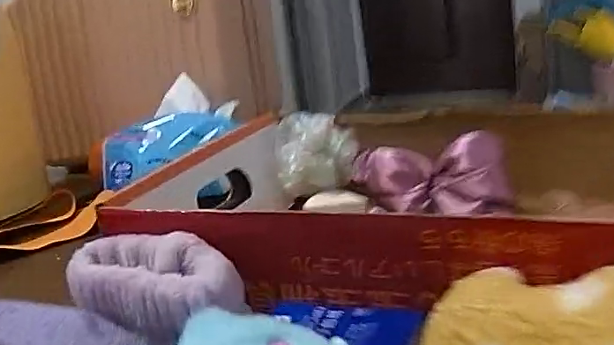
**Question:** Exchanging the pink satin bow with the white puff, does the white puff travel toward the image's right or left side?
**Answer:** right

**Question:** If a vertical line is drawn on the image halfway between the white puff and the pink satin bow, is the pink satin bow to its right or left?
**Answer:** right

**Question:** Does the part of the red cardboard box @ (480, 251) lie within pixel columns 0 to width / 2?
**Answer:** no

